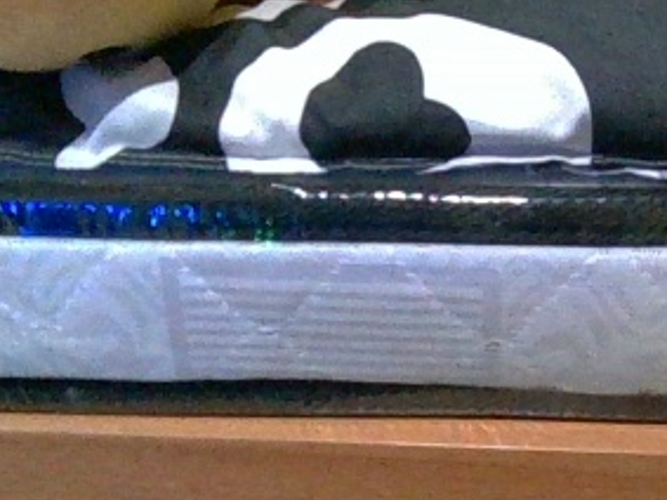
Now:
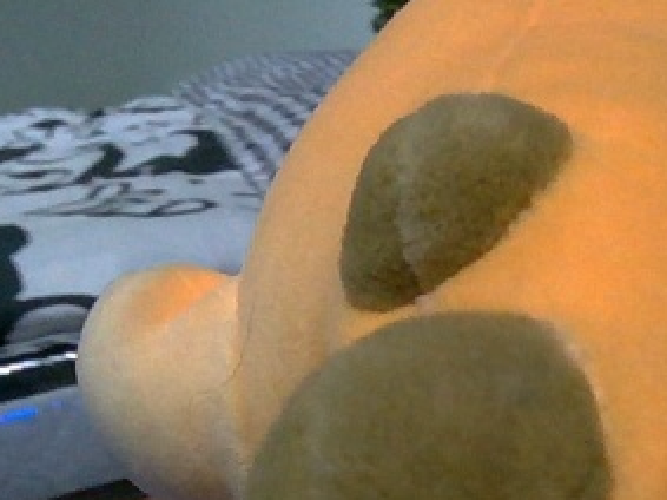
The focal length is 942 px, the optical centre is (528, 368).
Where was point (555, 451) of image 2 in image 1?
moved
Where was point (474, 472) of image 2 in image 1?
moved
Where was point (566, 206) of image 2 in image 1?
out of view
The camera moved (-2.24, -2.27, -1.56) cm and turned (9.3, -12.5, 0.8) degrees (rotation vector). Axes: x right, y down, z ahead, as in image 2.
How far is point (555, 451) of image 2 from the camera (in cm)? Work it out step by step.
Match in image 1: it moved, so can't triangulate
Depth: about 6.0 cm
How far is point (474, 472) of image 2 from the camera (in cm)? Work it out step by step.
Match in image 1: it moved, so can't triangulate
Depth: about 5.7 cm
